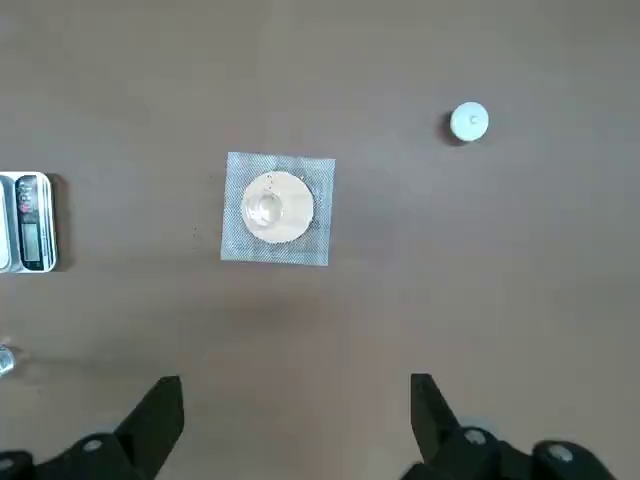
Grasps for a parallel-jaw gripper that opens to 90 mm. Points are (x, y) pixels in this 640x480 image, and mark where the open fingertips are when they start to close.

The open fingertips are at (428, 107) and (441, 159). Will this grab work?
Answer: No

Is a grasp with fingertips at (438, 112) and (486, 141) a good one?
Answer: Yes

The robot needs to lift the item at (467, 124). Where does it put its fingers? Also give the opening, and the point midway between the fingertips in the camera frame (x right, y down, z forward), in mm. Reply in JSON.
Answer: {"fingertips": [[451, 103], [476, 146]], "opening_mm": 71, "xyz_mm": [204, -167, 552]}

